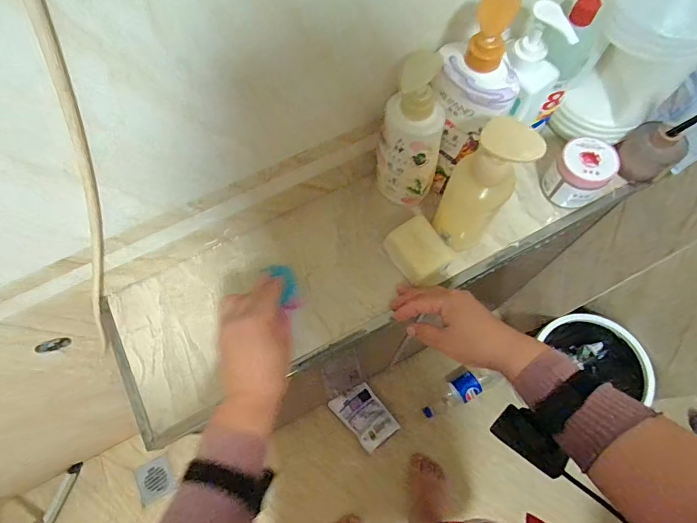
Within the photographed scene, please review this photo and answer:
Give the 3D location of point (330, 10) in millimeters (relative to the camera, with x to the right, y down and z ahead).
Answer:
(-15, -203, 353)

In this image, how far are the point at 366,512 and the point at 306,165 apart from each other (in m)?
1.042

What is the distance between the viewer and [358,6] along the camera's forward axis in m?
0.364

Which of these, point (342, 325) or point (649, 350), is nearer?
point (342, 325)

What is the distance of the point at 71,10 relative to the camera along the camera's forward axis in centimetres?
26.3

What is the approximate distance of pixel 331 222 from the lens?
604 millimetres

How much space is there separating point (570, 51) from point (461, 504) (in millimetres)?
1083

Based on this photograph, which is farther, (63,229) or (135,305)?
(135,305)

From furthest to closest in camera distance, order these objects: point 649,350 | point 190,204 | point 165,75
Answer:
point 649,350
point 190,204
point 165,75

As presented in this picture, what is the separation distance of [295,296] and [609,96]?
47.6 centimetres

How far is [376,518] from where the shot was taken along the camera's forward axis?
3.870 feet

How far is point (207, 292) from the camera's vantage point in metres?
0.556

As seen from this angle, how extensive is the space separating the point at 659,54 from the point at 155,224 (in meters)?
0.584

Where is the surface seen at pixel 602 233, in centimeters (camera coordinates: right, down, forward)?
(47.4, -5.2, 83.0)

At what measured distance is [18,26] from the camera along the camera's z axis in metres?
0.254

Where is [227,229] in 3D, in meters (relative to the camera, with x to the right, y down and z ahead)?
(-0.159, -0.041, 0.565)

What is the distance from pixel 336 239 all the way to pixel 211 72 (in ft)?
0.943

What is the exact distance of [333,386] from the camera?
1248 millimetres

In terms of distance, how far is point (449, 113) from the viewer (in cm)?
47.5

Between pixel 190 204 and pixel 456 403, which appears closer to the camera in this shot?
pixel 190 204

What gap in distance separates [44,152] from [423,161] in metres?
0.367

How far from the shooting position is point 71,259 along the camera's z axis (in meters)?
0.461

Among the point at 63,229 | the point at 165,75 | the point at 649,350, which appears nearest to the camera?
the point at 165,75
